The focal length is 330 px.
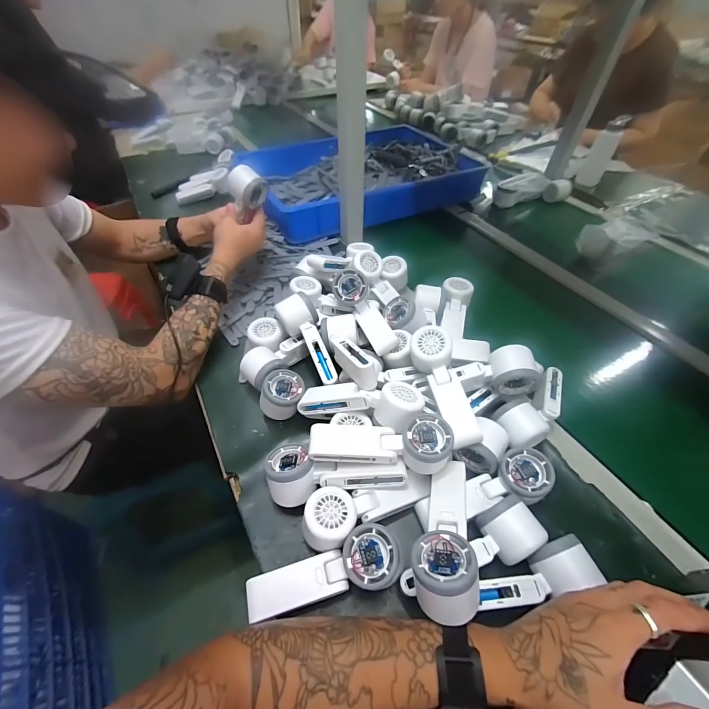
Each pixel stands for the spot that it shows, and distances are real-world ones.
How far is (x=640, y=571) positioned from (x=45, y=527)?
3.910 ft

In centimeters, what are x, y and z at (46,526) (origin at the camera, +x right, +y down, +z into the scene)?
(-77.1, 43.1, 83.3)

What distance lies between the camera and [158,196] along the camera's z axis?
0.925 m

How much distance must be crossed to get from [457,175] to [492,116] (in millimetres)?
783

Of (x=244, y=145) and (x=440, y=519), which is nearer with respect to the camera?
(x=440, y=519)

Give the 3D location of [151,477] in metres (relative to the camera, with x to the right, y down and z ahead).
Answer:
(-0.465, 0.281, 0.761)

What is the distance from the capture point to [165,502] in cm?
107.7

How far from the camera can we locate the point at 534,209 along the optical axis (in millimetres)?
1010

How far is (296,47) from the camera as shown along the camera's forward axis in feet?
6.238

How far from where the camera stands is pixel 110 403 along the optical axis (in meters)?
0.445

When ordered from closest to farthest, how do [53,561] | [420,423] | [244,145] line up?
[420,423] < [53,561] < [244,145]

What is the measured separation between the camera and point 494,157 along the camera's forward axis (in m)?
1.123

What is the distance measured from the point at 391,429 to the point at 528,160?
1086mm

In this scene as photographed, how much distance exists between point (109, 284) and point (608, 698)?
1681mm

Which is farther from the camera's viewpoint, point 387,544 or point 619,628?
point 387,544

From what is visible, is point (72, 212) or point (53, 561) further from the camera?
point (53, 561)

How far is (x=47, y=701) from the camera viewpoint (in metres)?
0.611

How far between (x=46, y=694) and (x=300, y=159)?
132.7 cm

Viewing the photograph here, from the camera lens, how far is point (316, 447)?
15.44 inches

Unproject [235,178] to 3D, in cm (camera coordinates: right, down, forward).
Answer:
(-20.9, -30.9, 58.3)

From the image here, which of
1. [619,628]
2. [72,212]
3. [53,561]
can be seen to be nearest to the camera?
[619,628]

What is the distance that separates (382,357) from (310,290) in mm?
186

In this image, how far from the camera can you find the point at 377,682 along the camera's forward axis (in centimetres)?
26.4
